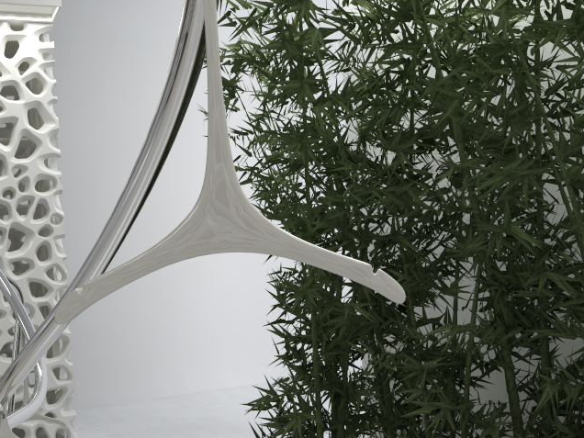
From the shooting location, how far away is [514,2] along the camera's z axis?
150 inches

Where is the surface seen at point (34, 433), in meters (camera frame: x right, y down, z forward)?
(-1.78, 1.48, 5.61)

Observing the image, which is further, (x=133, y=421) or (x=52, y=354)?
(x=133, y=421)

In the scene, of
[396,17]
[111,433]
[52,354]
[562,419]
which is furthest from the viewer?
[111,433]

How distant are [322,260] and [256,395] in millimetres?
7230

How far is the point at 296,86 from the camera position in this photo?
3087 mm

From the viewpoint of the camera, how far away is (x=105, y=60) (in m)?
8.24

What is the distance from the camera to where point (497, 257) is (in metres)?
3.02

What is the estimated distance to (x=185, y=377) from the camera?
8366 mm

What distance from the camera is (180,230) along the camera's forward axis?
96 cm

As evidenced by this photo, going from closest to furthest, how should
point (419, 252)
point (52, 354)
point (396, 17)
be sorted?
point (396, 17) → point (419, 252) → point (52, 354)

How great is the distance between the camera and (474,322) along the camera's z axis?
121 inches

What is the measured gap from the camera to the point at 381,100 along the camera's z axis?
11.8 ft

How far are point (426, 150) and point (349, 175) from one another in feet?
1.18

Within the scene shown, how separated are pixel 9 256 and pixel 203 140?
3341mm

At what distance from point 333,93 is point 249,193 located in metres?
5.82

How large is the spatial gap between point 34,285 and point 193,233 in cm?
610

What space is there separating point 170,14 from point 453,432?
21.0 feet

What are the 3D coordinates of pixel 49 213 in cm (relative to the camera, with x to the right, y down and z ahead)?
(-170, -4, 573)

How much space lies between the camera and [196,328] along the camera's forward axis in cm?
845

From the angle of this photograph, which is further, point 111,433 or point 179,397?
point 179,397

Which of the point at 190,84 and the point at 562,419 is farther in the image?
the point at 562,419

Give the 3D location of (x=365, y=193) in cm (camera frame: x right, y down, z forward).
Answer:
(31, -11, 345)
